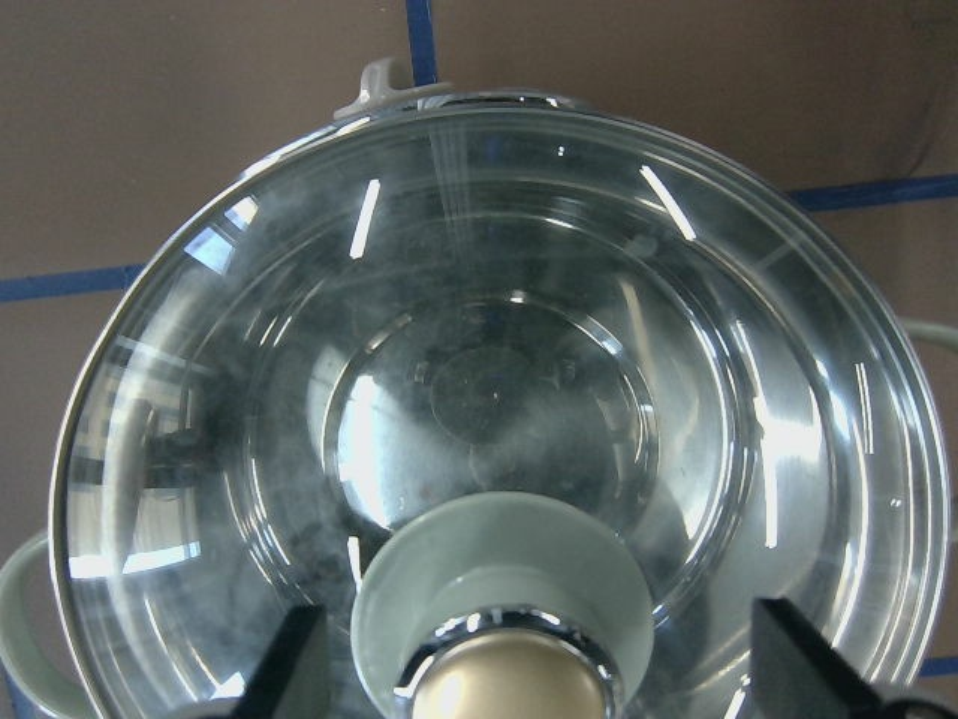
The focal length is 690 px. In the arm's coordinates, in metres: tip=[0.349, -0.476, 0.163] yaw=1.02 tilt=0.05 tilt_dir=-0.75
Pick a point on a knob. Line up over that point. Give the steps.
Knob: at (502, 592)
Going straight down, the gripper lands at: (534, 614)
Offset right in the image ~ -0.007 m
Offset up in the image ~ 0.018 m
Image right, in the arm's axes = (cos(yaw), sin(yaw)) = (cos(1.02), sin(1.02)) = (0.523, 0.852)
Image up, in the arm's axes = (-sin(yaw), cos(yaw)) = (-0.852, 0.523)
Move = offset right * image right + offset up * image up = -0.007 * (0.523, 0.852) + 0.018 * (-0.852, 0.523) = (-0.019, 0.003) m
Goal = tip + move = (0.349, -0.476) + (-0.019, 0.003) = (0.330, -0.473) m
Distance to move = sqrt((-0.019)**2 + 0.003**2) = 0.019 m
Already lined up (within 0.02 m)? 0.019 < 0.02, so yes
